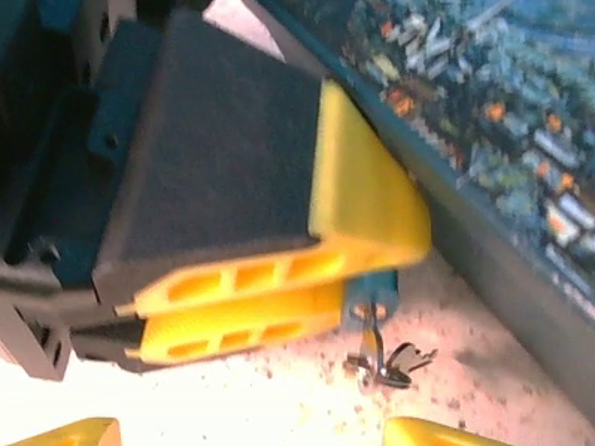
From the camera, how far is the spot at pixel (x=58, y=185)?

0.103 meters

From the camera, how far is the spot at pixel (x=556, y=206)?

0.095 meters

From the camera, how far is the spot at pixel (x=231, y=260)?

0.100 meters

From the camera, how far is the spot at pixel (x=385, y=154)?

0.123 meters

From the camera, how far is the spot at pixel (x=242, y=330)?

0.146 meters

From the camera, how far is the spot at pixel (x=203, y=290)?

0.112 meters

